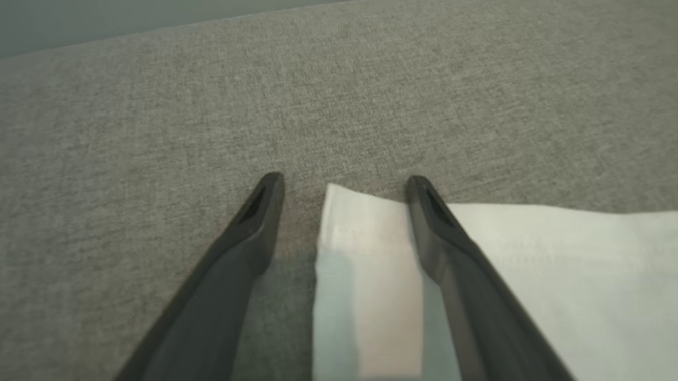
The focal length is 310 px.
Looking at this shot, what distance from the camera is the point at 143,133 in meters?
0.11

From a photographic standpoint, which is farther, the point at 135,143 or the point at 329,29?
the point at 329,29

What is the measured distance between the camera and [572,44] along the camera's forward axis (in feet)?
0.49

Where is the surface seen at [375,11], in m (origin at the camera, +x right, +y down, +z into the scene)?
(0.018, -0.090, 0.150)

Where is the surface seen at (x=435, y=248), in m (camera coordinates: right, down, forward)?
(0.023, 0.014, 0.075)

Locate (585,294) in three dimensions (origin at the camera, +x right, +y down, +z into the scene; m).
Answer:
(0.077, 0.033, 0.098)

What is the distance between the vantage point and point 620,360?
0.09 metres

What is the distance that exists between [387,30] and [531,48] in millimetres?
70

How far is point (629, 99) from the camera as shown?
0.14 m

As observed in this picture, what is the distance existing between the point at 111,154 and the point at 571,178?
0.558ft

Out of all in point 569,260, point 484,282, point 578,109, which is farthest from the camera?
point 578,109

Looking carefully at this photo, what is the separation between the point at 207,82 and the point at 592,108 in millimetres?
165

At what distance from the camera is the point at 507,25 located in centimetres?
15.2

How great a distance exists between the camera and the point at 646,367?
9.0 centimetres

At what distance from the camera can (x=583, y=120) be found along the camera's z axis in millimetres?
129

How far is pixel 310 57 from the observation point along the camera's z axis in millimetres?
134

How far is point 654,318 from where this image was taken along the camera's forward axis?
3.82 inches

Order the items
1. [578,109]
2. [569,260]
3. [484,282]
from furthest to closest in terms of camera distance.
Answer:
1. [578,109]
2. [569,260]
3. [484,282]

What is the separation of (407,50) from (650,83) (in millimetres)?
119

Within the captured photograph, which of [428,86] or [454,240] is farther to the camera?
[428,86]

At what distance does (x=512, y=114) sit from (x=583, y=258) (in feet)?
0.20
